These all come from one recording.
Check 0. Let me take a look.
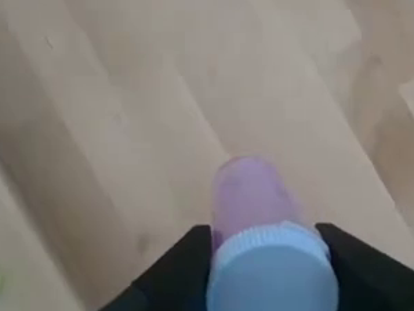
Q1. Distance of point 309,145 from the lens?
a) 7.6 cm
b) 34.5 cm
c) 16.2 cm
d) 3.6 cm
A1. b

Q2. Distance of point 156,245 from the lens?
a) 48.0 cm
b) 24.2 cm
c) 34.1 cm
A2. c

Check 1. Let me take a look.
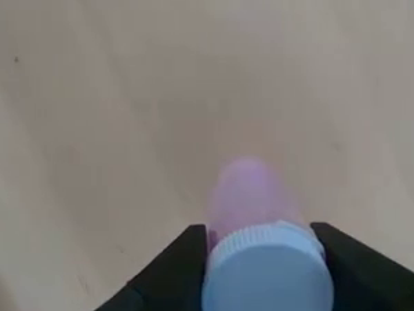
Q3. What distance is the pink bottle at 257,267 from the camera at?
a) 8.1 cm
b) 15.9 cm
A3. a

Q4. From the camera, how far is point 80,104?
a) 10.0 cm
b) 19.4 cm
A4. b

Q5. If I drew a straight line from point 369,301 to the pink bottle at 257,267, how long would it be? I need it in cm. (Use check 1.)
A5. 2.0 cm

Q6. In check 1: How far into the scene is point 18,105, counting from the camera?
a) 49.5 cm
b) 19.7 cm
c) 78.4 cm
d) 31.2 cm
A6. b

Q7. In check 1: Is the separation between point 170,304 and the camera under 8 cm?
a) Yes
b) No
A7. a

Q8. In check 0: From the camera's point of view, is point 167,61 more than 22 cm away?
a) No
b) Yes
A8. b

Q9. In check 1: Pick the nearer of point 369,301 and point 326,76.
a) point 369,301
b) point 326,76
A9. a

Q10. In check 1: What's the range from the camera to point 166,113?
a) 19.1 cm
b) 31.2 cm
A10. a

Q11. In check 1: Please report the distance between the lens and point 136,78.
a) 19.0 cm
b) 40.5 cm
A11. a

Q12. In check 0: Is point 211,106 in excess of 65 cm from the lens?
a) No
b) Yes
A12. a

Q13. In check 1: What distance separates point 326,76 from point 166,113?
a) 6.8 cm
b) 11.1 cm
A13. a

